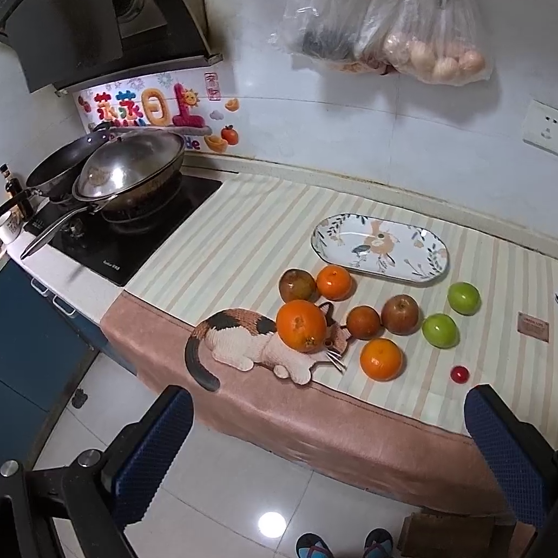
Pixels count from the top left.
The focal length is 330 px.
nearer to lens (the largest at column 302, row 326 / the lidded wok at column 130, row 172)	the largest
longest side of the empty oval patterned plate at column 422, row 269	28.4 cm
far object the empty oval patterned plate at column 422, row 269 vs the cat-shaped mat at column 238, row 342	the empty oval patterned plate
the largest at column 302, row 326 est. width	8.7 cm
